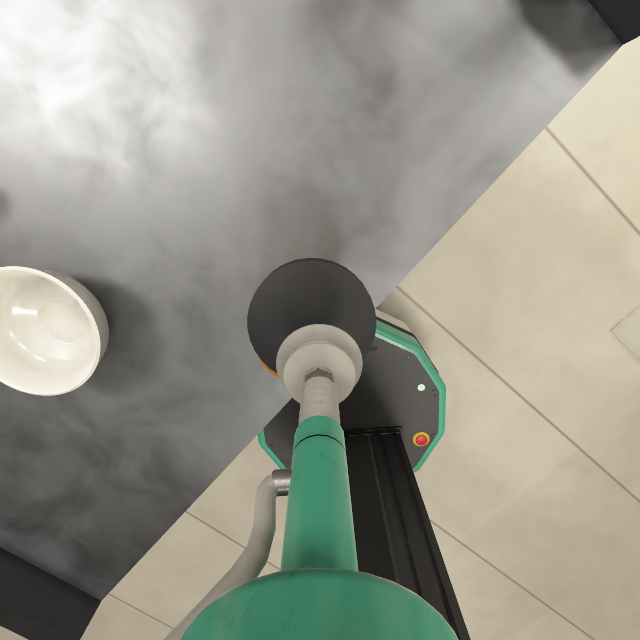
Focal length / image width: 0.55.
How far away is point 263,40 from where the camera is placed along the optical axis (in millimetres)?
244

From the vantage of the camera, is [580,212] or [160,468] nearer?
[160,468]

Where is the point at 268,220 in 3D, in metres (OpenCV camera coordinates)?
(-0.040, -0.077, 0.280)

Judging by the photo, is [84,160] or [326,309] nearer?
[326,309]

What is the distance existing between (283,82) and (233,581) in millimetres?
281

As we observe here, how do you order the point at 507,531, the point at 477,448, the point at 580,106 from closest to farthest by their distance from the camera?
the point at 580,106 < the point at 477,448 < the point at 507,531

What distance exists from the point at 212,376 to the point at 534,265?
1.144 metres

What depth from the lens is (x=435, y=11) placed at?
239mm

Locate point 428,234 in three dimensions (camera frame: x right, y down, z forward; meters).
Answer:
(0.084, -0.067, 0.283)

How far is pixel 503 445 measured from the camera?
1345 mm

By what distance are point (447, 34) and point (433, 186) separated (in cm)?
9.5

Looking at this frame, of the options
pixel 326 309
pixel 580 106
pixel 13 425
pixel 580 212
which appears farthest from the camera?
pixel 580 212

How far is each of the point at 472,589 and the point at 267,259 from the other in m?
1.898

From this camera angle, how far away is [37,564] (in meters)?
0.390

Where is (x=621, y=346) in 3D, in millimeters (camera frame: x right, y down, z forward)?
(1014, 89, 1223)

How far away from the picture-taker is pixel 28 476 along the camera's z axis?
35.5cm

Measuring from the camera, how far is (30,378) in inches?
11.25

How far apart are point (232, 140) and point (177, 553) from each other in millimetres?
1748

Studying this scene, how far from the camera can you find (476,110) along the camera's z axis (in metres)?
0.257

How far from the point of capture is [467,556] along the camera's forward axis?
59.56 inches

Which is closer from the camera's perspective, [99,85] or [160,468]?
[99,85]

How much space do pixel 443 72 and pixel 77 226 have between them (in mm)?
291

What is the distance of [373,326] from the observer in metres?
0.225
